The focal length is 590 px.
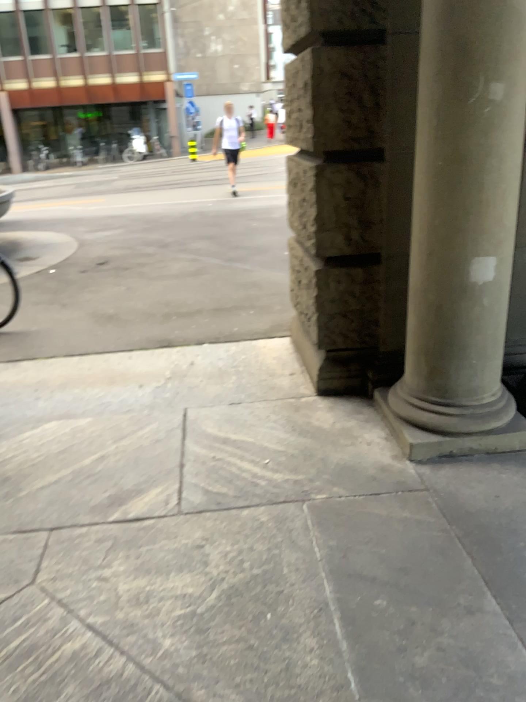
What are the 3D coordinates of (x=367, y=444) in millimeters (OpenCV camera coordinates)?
(486, 466, 2723)

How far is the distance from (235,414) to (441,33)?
1935 mm

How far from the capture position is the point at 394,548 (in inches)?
81.7

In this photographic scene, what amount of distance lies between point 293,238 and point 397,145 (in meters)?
0.74

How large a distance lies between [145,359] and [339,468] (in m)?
1.80

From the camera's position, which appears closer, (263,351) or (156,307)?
(263,351)

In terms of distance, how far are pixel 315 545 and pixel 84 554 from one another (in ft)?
2.72

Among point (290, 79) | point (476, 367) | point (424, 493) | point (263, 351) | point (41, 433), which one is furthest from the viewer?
point (263, 351)

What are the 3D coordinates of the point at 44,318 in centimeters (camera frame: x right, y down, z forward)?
(-177, -20, 477)

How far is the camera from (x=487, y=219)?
2324mm

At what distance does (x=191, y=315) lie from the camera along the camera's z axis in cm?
469

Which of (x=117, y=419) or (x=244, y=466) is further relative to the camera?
(x=117, y=419)

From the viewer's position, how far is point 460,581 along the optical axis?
1915 mm

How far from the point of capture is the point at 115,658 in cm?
171

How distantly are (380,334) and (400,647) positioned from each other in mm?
1771

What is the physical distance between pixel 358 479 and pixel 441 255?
1001 mm

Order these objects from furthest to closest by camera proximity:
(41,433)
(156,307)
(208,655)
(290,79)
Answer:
(156,307) > (41,433) > (290,79) > (208,655)

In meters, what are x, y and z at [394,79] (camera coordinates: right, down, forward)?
(0.62, -1.23, 2.76)

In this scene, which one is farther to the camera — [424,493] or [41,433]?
[41,433]

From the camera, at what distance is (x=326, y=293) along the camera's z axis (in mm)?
3092

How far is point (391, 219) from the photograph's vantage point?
2965 millimetres

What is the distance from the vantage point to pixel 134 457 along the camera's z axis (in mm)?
2727

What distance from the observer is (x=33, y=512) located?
2.38 metres
